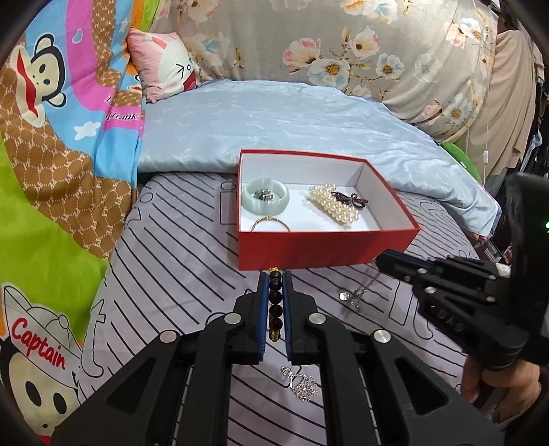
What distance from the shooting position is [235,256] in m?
0.249

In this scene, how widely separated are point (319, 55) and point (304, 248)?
3.394ft

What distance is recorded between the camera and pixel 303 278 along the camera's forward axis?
0.237 metres

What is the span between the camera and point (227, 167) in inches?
13.70

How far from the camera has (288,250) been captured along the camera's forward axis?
217mm

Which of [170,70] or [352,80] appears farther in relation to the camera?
[352,80]

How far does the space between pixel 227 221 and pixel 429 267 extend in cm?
24.7

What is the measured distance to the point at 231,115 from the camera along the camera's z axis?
508 millimetres

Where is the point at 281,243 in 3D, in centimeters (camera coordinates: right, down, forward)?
(0.7, 2.0, 20.8)

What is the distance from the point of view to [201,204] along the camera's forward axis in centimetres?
30.3

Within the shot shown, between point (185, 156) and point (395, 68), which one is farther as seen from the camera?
point (395, 68)

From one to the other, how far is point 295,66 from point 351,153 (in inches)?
29.60

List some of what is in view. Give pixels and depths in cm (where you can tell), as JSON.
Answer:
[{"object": "dark bead bracelet", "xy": [273, 299]}, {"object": "red box", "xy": [308, 250], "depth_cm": 22.2}, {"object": "pale green bangle", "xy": [266, 197]}, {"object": "striped sheet", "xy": [171, 274], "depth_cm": 21.4}, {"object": "thin silver chain", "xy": [359, 292]}, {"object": "thin gold ring", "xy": [270, 223]}]

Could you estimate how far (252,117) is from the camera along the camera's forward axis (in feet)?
1.687

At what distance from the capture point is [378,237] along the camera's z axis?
221 mm

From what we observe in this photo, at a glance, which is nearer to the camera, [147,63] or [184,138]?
[184,138]

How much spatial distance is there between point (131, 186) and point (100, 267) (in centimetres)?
15.7

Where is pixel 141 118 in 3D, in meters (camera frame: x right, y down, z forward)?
(-0.356, -0.280, 0.433)
